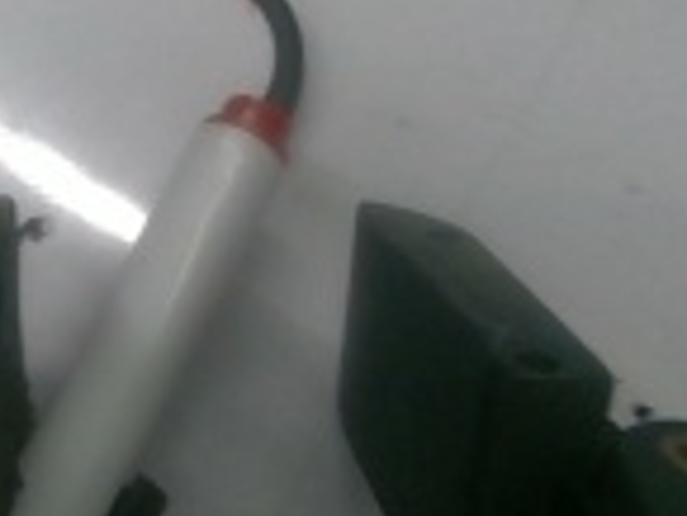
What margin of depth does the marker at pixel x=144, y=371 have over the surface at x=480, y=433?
~1.0 in.
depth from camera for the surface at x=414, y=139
~5.1 in.
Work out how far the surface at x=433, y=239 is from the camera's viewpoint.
~3.7 in.
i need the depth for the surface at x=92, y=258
~4.5 in.
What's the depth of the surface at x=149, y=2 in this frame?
~5.1 in.
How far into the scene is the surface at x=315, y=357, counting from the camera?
~4.6 in.
